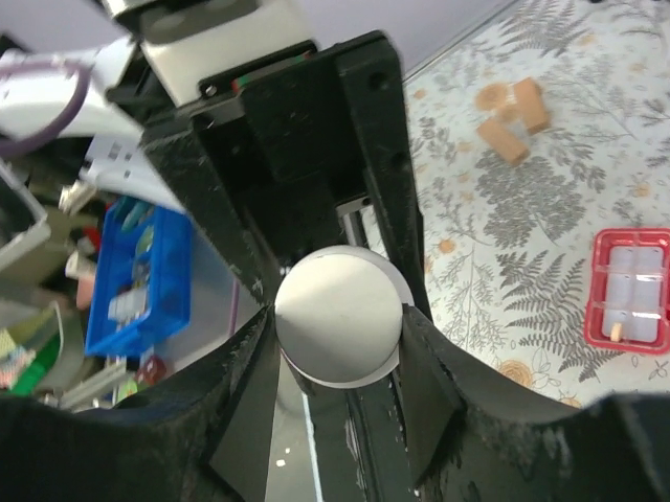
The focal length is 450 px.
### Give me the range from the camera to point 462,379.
3.2 inches

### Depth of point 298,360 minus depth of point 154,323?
-25.2 inches

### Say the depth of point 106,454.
1.6 inches

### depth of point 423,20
27.9 inches

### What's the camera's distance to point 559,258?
18.1 inches

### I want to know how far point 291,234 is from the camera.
8.9 inches

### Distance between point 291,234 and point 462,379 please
6.1 inches

